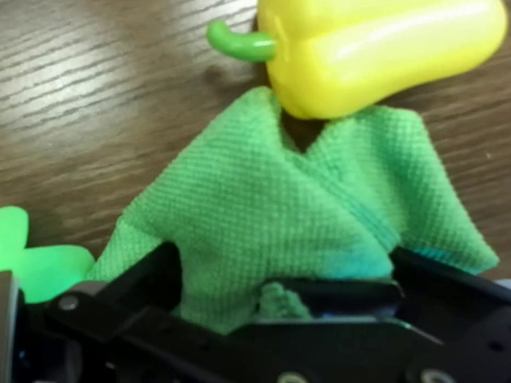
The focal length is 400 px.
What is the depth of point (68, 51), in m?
0.148
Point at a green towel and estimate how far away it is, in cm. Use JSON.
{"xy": [269, 211], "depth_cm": 11.8}
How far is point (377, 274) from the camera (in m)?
0.120
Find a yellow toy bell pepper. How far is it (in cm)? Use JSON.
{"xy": [354, 44], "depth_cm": 11.4}
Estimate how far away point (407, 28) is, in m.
0.113
